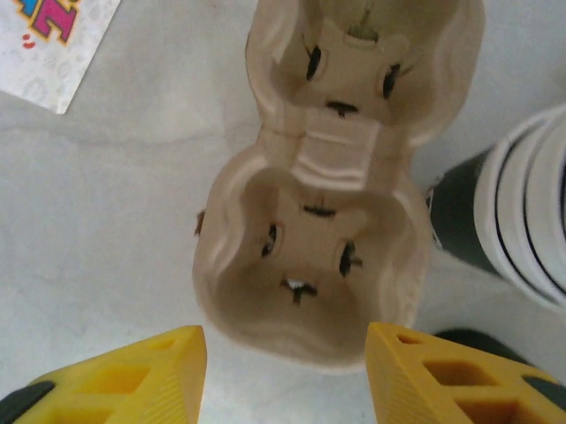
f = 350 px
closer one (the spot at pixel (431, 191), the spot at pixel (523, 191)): the spot at pixel (523, 191)
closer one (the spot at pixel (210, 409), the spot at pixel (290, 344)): the spot at pixel (290, 344)
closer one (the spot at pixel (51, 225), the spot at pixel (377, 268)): the spot at pixel (377, 268)
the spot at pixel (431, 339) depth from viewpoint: 7.8 cm
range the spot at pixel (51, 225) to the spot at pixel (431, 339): 27.0 cm
